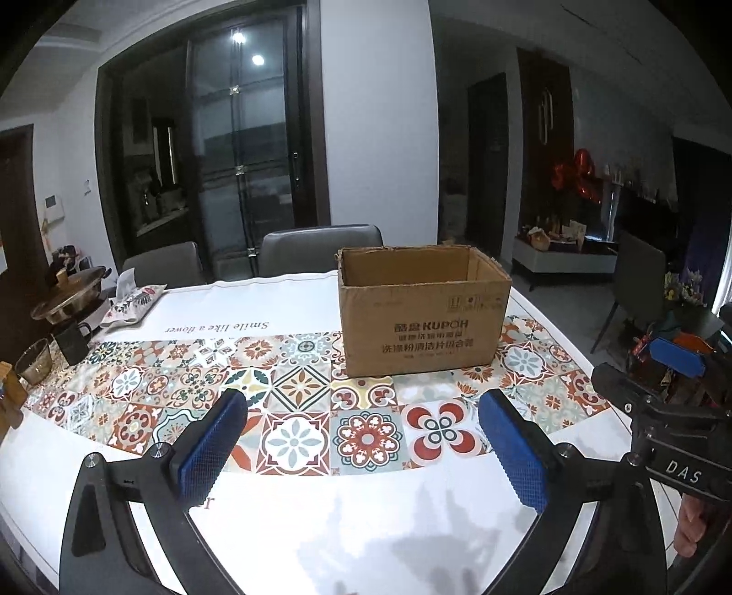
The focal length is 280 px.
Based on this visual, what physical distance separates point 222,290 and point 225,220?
3.360 ft

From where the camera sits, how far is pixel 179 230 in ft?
7.15

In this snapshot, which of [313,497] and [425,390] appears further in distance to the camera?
[425,390]

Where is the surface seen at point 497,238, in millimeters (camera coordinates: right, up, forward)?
(1492, 810, 2791)

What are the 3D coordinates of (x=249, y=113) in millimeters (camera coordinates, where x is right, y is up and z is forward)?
(-633, 1108, 1194)

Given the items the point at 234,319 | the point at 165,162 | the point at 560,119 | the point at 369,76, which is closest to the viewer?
the point at 234,319

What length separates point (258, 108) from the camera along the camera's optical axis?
118.8cm

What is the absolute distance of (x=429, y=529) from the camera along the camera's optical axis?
215 millimetres

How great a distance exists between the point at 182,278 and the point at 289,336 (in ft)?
1.97

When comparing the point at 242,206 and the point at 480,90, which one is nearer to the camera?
the point at 242,206

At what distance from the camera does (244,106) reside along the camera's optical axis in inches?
45.97

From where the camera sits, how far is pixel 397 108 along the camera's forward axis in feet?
3.84

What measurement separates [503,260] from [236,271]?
8.418ft

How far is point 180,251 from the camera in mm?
830

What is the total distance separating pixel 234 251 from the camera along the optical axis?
161.4 centimetres

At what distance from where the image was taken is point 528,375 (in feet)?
1.29

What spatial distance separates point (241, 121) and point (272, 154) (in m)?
0.29

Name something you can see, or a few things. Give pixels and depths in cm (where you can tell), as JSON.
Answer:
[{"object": "open brown cardboard box", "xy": [423, 315], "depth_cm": 36.1}, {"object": "glass bowl", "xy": [34, 362]}, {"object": "metal pot", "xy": [71, 292]}, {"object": "patterned snack bag", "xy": [135, 304], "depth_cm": 58.1}, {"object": "dark mug", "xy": [73, 341]}]
